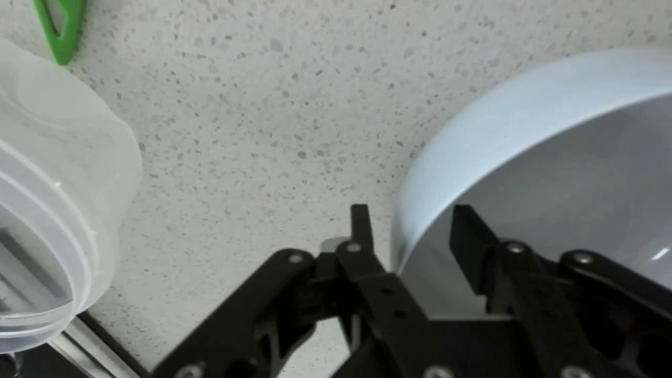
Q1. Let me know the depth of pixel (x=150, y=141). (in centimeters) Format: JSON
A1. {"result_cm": 18.4}

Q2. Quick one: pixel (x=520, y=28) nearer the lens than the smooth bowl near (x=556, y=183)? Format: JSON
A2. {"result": true}

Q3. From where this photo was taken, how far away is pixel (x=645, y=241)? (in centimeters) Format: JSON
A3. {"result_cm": 20.7}

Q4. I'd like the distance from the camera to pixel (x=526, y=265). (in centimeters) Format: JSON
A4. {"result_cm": 11.4}

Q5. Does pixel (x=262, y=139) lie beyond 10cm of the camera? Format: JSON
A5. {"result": true}

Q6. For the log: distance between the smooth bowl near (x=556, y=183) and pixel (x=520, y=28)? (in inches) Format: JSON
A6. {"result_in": 3.3}

